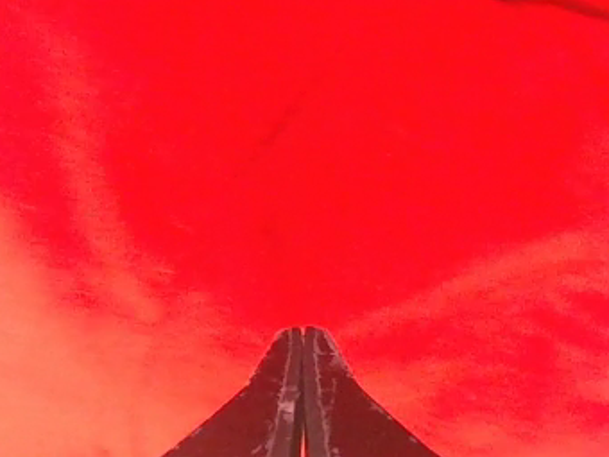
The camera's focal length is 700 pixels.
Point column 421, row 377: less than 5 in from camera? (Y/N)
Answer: N
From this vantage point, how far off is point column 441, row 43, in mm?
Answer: 121
